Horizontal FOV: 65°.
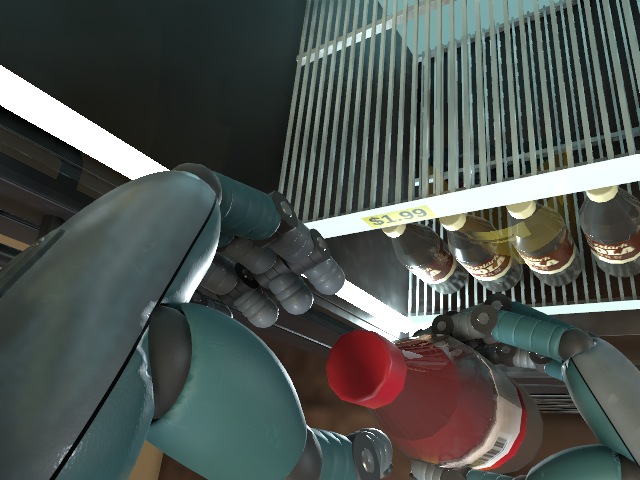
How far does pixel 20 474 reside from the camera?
0.214ft

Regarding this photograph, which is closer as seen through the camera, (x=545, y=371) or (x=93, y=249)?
(x=93, y=249)

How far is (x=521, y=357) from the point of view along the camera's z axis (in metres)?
0.306

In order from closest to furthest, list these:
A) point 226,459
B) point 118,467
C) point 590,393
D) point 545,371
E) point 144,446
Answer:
point 118,467 < point 226,459 < point 590,393 < point 545,371 < point 144,446

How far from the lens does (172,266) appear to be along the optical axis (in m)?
0.105

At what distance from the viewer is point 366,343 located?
202 mm

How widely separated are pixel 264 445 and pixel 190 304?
0.033 m

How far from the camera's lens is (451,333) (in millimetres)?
283

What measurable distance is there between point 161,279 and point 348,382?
0.118 m

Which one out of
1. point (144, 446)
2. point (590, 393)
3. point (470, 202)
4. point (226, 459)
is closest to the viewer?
point (226, 459)

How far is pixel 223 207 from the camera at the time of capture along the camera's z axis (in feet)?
0.482

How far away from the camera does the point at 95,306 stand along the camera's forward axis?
8.5 centimetres

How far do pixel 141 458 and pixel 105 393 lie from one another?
1.653 meters

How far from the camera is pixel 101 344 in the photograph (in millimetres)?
82

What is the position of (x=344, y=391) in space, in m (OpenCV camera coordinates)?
(0.010, 0.060, 0.199)

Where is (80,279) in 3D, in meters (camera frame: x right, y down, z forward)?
(-0.042, 0.007, 0.089)

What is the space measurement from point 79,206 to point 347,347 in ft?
0.734

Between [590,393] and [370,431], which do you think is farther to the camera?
[590,393]

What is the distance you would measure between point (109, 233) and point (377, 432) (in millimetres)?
113

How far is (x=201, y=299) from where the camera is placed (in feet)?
0.676

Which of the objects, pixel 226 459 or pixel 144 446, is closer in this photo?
pixel 226 459

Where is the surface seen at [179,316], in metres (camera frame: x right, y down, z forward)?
(-0.028, 0.015, 0.101)

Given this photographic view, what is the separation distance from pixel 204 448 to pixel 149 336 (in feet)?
0.084
